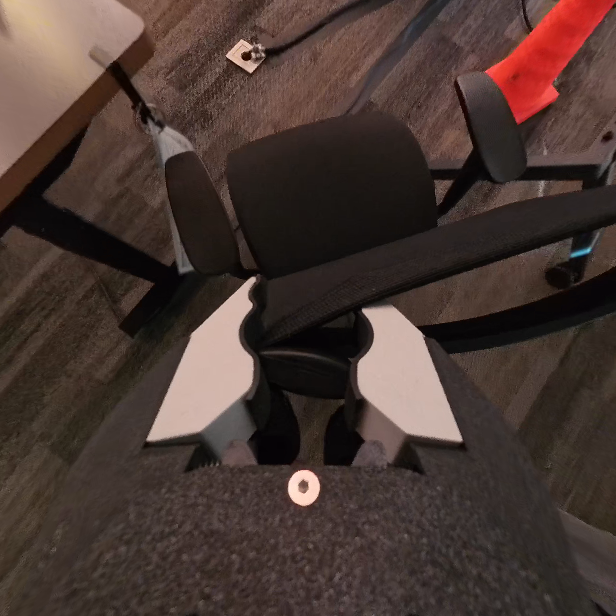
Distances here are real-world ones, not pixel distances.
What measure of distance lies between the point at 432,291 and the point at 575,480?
925 millimetres

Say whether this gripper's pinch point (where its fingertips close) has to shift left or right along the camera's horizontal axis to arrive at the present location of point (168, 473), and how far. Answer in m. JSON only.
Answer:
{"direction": "left", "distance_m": 0.030}

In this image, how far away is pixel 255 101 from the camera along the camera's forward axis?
47.13 inches

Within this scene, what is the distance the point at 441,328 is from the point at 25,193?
635 millimetres

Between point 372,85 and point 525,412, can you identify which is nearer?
point 525,412

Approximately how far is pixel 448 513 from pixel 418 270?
3.46 inches

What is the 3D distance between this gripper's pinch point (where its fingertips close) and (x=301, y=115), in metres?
1.361

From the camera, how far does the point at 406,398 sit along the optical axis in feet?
0.235

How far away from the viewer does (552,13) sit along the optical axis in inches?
36.52

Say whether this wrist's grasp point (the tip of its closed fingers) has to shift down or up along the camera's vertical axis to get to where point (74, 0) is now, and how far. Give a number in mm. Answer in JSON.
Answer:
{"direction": "up", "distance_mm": 477}

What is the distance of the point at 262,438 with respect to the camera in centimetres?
12.1

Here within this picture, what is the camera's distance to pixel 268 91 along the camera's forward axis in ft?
3.949

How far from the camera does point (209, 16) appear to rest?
124.2 centimetres

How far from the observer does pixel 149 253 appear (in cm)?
110.2

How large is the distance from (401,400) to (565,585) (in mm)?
38

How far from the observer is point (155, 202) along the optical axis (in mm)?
1129

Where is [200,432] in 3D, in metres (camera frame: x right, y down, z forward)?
(-0.026, 0.030, 0.063)

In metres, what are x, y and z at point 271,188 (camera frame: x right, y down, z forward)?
(-0.078, -0.254, 0.549)

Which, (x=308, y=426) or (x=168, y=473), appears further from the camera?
(x=308, y=426)

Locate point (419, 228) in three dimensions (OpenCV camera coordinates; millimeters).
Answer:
(247, -177, 575)

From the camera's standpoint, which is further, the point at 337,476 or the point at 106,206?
the point at 106,206

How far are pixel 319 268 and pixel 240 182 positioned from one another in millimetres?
506

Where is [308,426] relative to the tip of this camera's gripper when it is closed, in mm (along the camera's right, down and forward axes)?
(1, 486, 879)

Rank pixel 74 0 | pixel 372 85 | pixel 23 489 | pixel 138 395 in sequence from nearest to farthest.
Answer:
pixel 138 395 < pixel 74 0 < pixel 23 489 < pixel 372 85

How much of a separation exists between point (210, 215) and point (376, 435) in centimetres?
49.5

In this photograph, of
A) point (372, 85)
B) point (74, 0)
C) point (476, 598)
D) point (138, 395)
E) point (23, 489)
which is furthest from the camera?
point (372, 85)

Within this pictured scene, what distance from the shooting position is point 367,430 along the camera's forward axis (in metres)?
0.071
